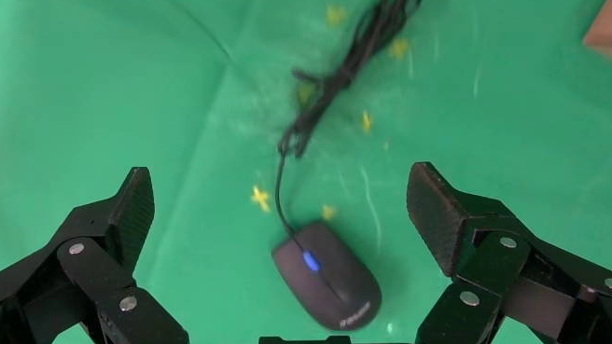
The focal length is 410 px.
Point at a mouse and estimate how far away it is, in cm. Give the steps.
Location: (326, 274)
Endpoints: (289, 238), (367, 323)
Span in the image = sqrt((367 - 289)^2 + (323 - 238)^2) = 115 px
Actual span: about 9.5 cm
Depth = focal length * actual span / span in the image = 410 * 9.5 / 115 = 33.9 cm
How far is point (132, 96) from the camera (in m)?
0.269
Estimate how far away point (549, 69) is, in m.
0.305
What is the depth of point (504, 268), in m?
0.090
